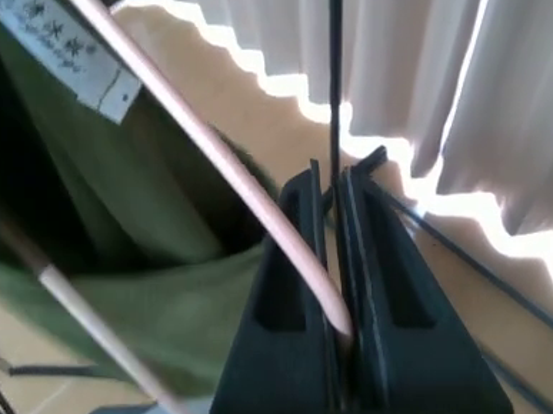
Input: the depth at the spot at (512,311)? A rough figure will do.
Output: about 989 millimetres
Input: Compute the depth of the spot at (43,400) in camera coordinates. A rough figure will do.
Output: about 1061 millimetres
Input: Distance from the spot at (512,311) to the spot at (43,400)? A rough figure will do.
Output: about 1055 millimetres
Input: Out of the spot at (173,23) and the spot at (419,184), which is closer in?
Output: the spot at (419,184)
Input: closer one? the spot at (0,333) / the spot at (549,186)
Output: the spot at (549,186)
